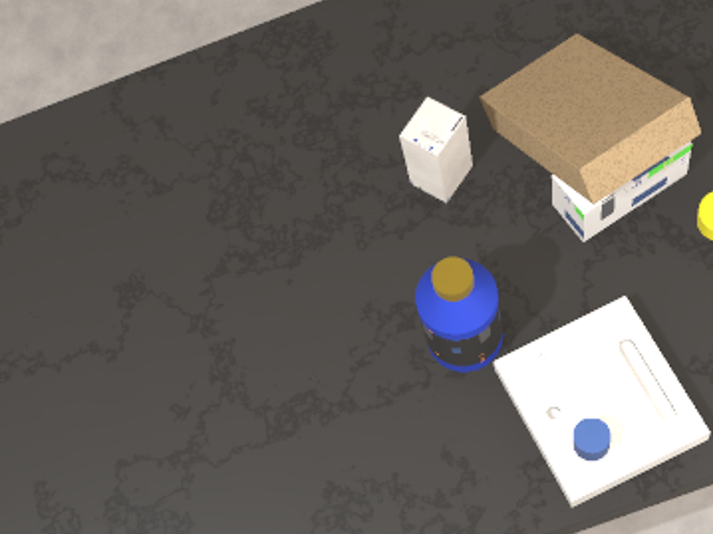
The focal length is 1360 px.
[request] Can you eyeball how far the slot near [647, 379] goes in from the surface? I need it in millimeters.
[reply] 7
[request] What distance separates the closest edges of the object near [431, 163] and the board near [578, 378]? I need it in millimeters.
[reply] 150
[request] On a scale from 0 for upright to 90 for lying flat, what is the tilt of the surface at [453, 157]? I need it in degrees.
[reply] 0
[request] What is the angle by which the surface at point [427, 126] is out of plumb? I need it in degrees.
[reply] 90
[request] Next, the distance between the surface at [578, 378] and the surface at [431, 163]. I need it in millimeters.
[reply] 207
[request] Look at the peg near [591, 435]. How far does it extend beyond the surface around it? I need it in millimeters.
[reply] 24
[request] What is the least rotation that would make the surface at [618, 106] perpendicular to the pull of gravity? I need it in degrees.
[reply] 32
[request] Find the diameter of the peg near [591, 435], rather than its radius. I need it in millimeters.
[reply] 28
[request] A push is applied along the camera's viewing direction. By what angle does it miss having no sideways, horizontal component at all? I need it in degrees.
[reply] 24
